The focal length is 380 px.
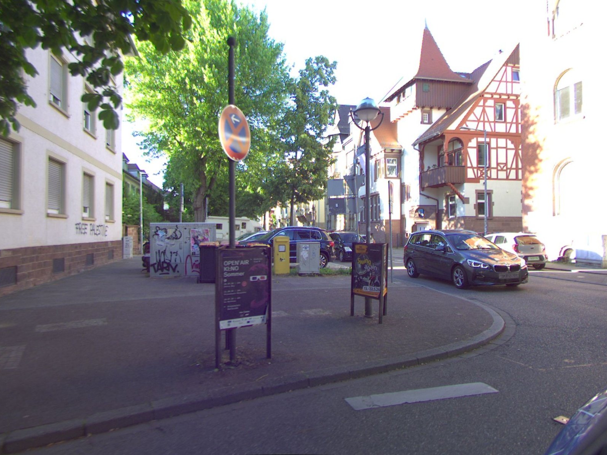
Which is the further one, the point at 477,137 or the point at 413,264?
the point at 477,137

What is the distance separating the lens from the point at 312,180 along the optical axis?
23993 millimetres

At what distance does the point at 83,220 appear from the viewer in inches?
505

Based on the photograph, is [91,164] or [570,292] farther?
[91,164]

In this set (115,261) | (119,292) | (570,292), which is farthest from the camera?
(115,261)

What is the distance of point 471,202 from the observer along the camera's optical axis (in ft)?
97.6

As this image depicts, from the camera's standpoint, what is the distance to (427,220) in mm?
33239

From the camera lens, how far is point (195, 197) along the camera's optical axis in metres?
28.7

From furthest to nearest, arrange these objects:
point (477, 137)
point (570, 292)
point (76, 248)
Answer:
point (477, 137), point (76, 248), point (570, 292)

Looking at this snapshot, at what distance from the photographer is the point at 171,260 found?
11.4 meters

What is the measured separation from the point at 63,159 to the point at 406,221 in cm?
2991

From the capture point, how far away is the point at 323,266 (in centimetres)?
1362

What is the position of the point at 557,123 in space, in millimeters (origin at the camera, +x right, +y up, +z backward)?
(11604, 4578, -17723)

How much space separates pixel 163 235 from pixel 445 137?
24.7 metres

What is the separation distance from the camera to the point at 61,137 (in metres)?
10.9

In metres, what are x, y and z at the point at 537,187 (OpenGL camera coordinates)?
(11.46, 1.89, -18.94)

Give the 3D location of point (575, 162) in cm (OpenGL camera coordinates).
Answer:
(1209, 277, -1727)

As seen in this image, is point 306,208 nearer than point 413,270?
No

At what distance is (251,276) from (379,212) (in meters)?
28.7

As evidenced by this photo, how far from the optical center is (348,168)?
4490cm

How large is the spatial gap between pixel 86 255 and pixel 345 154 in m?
36.5

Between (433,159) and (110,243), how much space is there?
26.8m

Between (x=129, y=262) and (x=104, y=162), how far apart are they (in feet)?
13.8
